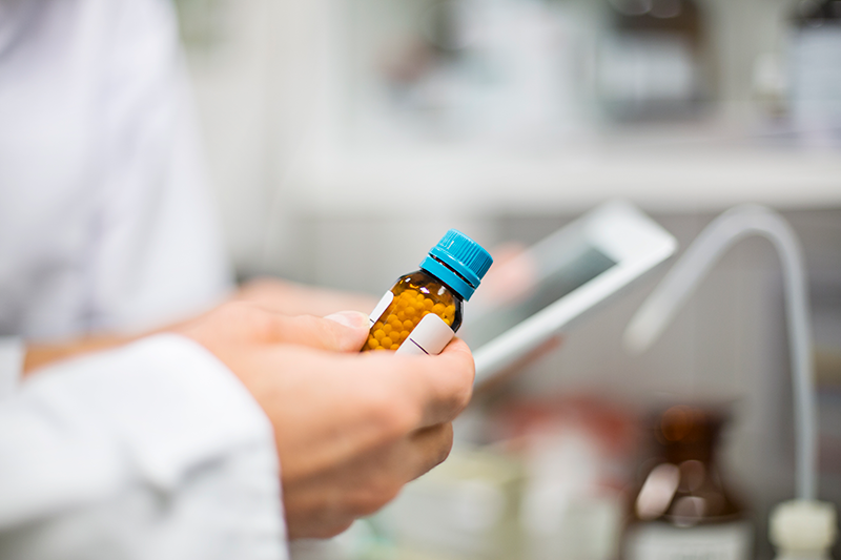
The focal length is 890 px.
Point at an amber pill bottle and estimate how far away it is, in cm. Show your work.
Pixel: (429, 298)
Opposite edges: (366, 351), (478, 244)
Size in pixels = √((478 − 366)² + (351 − 244)²) = 155 px
Actual size ≈ 6.6 cm
Depth = focal length × actual size ÷ size in pixels = 890 × 6.6 ÷ 155 = 37.9 cm
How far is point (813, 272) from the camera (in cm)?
79.6
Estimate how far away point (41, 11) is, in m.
0.738
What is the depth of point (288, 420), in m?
0.373
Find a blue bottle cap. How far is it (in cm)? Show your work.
Pixel: (458, 263)
Opposite edges: (435, 246), (480, 278)
Size in pixels = √((480 − 435)² + (278 − 246)²) = 55 px
Actual size ≈ 2.4 cm
Depth = focal length × actual size ÷ size in pixels = 890 × 2.4 ÷ 55 = 38.8 cm
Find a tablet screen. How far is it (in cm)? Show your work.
Pixel: (539, 294)
Opposite edges: (467, 340), (604, 254)
Size in pixels = √((604 − 467)² + (340 − 254)²) = 162 px
Actual size ≈ 10.6 cm
Depth = focal length × actual size ÷ size in pixels = 890 × 10.6 ÷ 162 = 58.2 cm
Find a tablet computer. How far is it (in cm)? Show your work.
Pixel: (562, 284)
Opposite edges: (474, 349), (649, 219)
Size in pixels = √((649 − 474)² + (349 − 219)²) = 218 px
Actual size ≈ 13.5 cm
Depth = focal length × actual size ÷ size in pixels = 890 × 13.5 ÷ 218 = 55.1 cm
